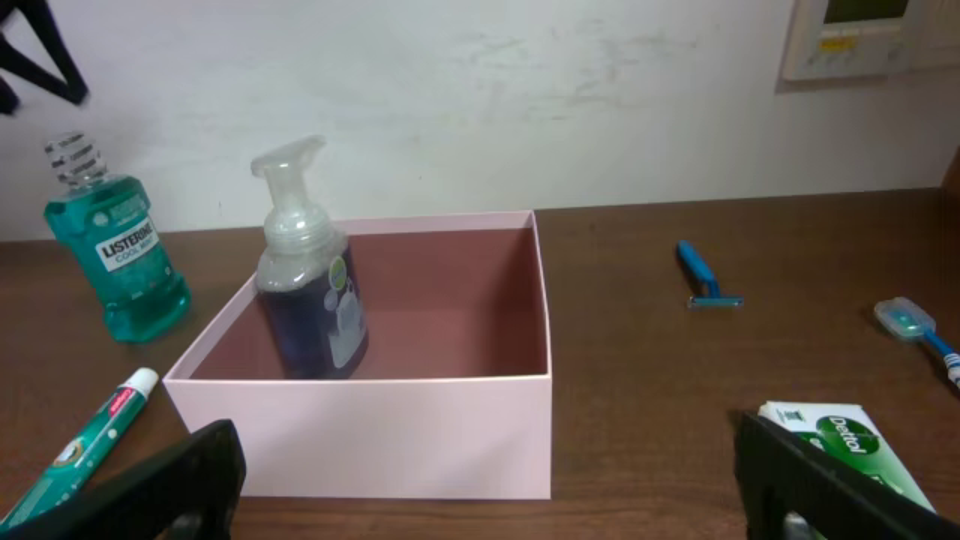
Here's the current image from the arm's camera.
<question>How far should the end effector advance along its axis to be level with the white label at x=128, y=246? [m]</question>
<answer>The white label at x=128, y=246: 0.299 meters.</answer>
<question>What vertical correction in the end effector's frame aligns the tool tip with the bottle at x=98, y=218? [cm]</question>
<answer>It's 5.1 centimeters down in the gripper's frame.</answer>
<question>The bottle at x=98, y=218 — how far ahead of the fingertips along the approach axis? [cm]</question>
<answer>About 29.0 centimeters, forward only.</answer>
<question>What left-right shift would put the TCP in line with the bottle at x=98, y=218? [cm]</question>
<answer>Estimate: 30.1 centimeters to the left.</answer>
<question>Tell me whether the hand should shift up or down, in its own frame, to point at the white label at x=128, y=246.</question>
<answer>The gripper should go down.</answer>
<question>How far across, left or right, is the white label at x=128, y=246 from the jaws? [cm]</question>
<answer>29.1 centimeters to the left, approximately.</answer>
